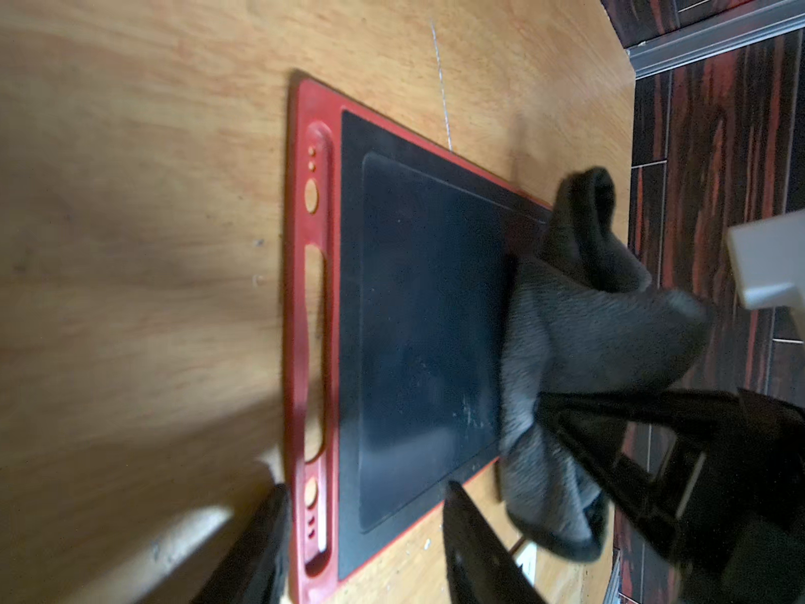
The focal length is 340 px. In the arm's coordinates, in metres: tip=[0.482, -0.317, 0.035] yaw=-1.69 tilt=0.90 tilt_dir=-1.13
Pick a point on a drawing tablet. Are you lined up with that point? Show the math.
Drawing tablet: pixel (424, 335)
Where the gripper would land if it went straight down: (323, 476)
Error right in the picture ≈ 0.051 m
Error up in the picture ≈ 0.036 m
Picture right, in the arm's axes = (cos(yaw), sin(yaw)) = (cos(-1.69), sin(-1.69)) = (-0.119, -0.993)
Picture up, in the arm's axes = (-sin(yaw), cos(yaw)) = (0.993, -0.119)
Move = error right · picture right + error up · picture up = 0.051 · (-0.119, -0.993) + 0.036 · (0.993, -0.119) = (0.030, -0.055) m
Goal = tip + move = (0.482, -0.317) + (0.030, -0.055) = (0.512, -0.372) m
Distance to move = √(0.030² + (-0.055)²) = 0.063 m
Lined up (within 0.02 m)? 0.063 ≥ 0.02, so no
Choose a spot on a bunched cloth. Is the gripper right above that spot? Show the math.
Bunched cloth: pixel (596, 335)
Where the gripper would land if it went straight down: (323, 476)
Error right in the picture ≈ 0.117 m
Error up in the picture ≈ 0.035 m
Picture right, in the arm's axes = (cos(yaw), sin(yaw)) = (cos(-1.69), sin(-1.69)) = (-0.119, -0.993)
Picture up, in the arm's axes = (-sin(yaw), cos(yaw)) = (0.993, -0.119)
Move = error right · picture right + error up · picture up = 0.117 · (-0.119, -0.993) + 0.035 · (0.993, -0.119) = (0.021, -0.120) m
Goal = tip + move = (0.482, -0.317) + (0.021, -0.120) = (0.503, -0.437) m
Distance to move = √(0.021² + (-0.120)²) = 0.122 m
Lined up (within 0.02 m)? 0.122 ≥ 0.02, so no
